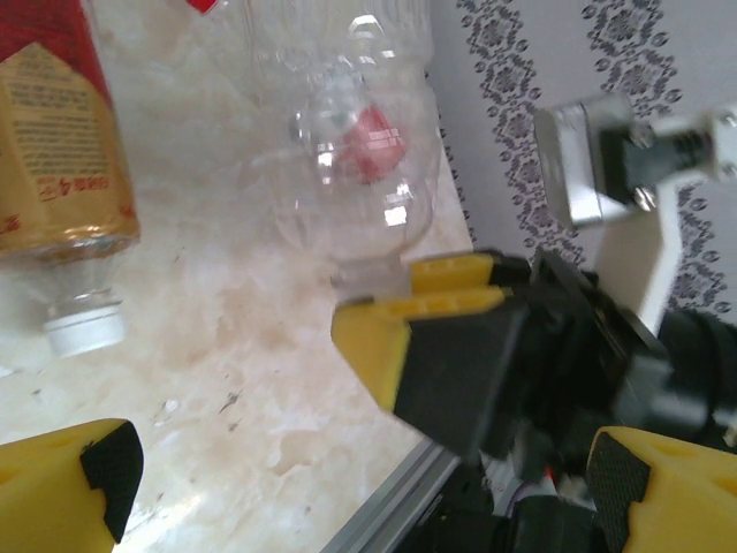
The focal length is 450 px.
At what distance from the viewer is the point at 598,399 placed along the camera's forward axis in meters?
0.137

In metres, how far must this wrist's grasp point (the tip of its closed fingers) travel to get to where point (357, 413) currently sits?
0.285

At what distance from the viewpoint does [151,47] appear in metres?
0.285

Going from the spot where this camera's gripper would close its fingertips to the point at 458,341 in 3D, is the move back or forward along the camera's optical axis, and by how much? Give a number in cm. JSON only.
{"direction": "forward", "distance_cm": 4.9}

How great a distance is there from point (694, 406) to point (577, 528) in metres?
0.236

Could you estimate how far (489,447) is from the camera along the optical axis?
6.09 inches

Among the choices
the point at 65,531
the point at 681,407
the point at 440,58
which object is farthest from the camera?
the point at 440,58

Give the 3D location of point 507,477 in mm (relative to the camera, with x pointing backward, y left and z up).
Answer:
(-520, -169, -228)

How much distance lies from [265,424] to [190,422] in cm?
5.4

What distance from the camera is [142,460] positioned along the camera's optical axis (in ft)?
0.318

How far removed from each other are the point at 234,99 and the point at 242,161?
47 mm

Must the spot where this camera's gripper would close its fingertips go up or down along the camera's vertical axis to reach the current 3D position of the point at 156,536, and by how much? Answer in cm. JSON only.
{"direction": "down", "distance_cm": 10.2}

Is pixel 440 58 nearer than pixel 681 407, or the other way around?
pixel 681 407

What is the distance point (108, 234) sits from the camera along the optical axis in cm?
18.8

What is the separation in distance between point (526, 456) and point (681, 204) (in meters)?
0.479

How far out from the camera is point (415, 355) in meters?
0.148

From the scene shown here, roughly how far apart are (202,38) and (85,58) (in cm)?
14.5

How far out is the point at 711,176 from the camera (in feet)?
0.421

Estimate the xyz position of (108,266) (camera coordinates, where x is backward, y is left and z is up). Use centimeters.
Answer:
(-24.1, 13.5, 0.7)

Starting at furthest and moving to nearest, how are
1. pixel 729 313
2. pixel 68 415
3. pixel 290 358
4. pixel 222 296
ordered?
pixel 729 313
pixel 290 358
pixel 222 296
pixel 68 415

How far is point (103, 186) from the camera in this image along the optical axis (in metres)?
0.188

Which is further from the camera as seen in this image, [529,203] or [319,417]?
[529,203]

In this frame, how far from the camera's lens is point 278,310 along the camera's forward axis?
32.6cm

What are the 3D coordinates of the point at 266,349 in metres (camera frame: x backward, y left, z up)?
(-0.312, 0.065, -0.048)

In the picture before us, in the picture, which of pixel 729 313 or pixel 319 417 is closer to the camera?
pixel 319 417

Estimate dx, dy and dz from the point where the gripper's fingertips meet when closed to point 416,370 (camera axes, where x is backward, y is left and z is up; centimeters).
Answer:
(-5.5, -1.7, 0.5)
